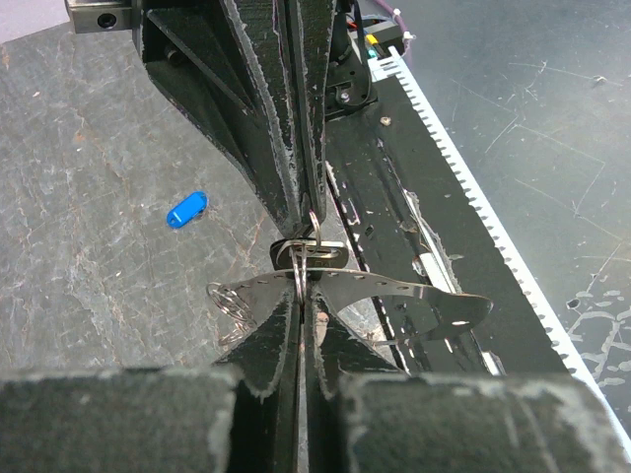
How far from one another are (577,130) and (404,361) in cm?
28.3

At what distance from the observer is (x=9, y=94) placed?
22.67 inches

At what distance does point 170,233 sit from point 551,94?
41.6 centimetres

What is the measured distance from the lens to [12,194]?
48.4 cm

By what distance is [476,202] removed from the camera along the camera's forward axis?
0.40 metres

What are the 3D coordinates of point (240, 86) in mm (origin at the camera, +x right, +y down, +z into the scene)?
(-22, -44, 124)

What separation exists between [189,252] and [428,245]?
0.23 meters

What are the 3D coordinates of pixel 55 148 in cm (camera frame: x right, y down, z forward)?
(-31.7, -10.8, 51.1)

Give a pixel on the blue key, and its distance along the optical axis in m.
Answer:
[186,209], 0.431 m

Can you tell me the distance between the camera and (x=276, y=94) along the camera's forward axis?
0.11 metres

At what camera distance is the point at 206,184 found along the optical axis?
45.0cm

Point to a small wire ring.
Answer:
(224,301)

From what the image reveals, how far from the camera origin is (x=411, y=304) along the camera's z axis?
36.0 cm

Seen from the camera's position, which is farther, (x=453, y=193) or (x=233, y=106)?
(x=453, y=193)

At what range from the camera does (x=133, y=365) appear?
1.205 feet

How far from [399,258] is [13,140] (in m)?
0.50

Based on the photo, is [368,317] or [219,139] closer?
[219,139]

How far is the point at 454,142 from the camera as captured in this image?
1.412 ft

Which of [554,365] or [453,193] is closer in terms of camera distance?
[554,365]

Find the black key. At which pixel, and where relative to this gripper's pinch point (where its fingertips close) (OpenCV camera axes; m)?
(315,252), offset (0.005, -0.014, -0.010)
